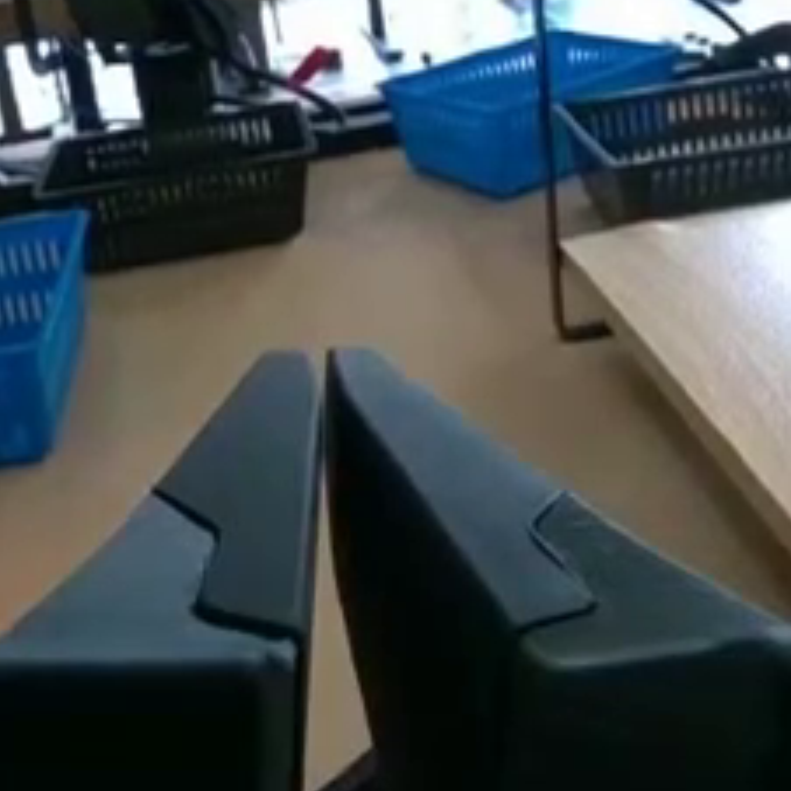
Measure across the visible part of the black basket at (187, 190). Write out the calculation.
Physical span: about 13.0 cm
Opposite edges: (80, 206), (305, 170)
Apparent span = sqrt((305 - 80)^2 + (206 - 170)^2) = 228 px
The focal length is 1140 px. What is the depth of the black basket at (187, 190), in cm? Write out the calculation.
Depth = focal length * physical span / apparent span = 1140 * 13.0 / 228 = 65.0 cm
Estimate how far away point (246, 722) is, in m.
0.034
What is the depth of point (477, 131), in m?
0.652
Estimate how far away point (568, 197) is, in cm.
63.8
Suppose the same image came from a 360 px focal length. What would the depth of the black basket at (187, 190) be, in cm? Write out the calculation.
Depth = focal length * physical span / apparent span = 360 * 13.0 / 228 = 20.5 cm
